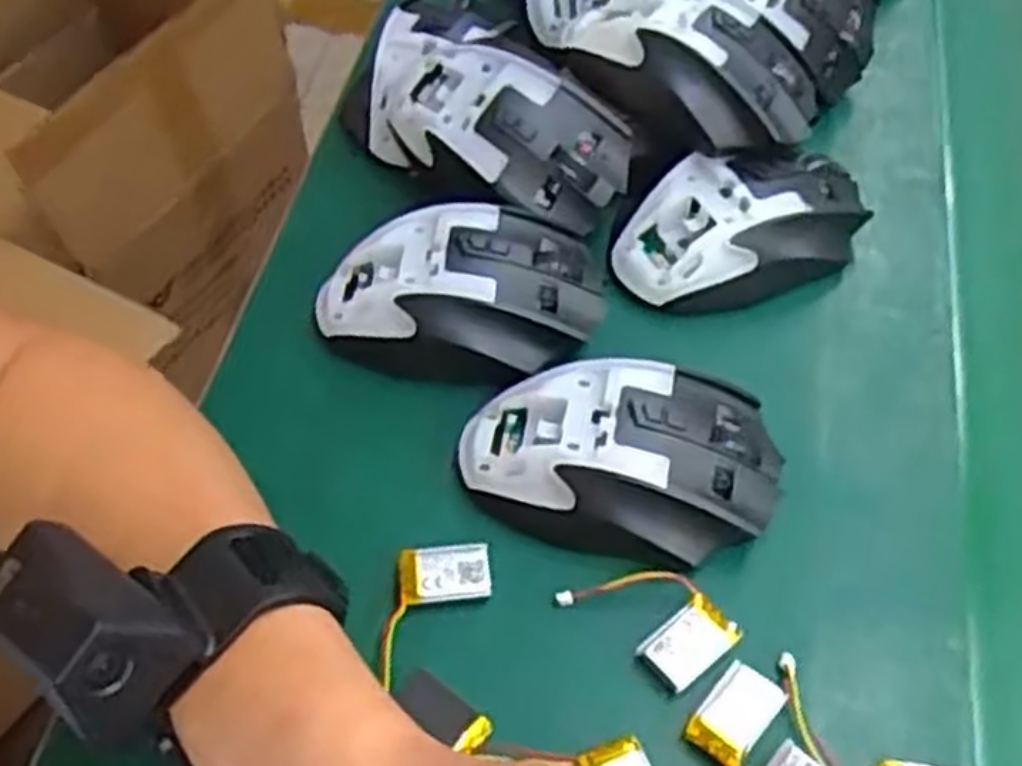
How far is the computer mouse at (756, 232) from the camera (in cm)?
46.5
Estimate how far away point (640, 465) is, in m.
0.378
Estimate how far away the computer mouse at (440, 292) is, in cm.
43.9
